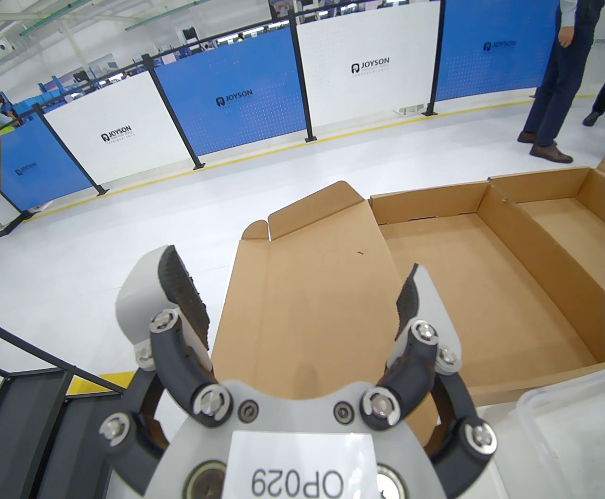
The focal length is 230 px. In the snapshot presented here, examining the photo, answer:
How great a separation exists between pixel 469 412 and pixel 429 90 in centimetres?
326.4

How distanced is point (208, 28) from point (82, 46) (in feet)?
6.901

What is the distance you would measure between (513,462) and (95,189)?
344.1cm

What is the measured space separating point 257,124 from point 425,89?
186.2cm

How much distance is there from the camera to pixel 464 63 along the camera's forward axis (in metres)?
2.168

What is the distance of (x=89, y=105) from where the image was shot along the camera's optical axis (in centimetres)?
182.4

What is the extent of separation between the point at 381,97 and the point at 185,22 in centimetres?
344.4

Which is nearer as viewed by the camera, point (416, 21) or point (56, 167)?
point (416, 21)

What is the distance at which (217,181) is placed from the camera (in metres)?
2.118

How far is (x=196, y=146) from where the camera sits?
2.248m

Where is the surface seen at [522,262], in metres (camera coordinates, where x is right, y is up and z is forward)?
(0.344, -0.011, 0.320)

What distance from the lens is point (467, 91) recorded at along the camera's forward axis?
2.373 m

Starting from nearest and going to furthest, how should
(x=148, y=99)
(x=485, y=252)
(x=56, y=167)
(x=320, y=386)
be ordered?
1. (x=320, y=386)
2. (x=485, y=252)
3. (x=148, y=99)
4. (x=56, y=167)

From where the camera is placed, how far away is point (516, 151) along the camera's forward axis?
167.7 cm

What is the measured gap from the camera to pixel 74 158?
6.887 feet

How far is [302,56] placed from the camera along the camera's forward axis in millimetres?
1939

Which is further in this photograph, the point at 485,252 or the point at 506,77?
the point at 506,77

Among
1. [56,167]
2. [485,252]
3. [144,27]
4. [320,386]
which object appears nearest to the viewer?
[320,386]

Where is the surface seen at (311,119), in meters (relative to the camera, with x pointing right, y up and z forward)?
(0.185, 1.408, 2.325)

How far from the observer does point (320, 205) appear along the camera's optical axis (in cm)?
41.1

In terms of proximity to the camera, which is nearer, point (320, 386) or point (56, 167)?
point (320, 386)

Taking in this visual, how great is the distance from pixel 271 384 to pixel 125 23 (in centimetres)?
546.7

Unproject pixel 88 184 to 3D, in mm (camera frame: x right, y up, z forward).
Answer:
(-2241, 762, 2341)
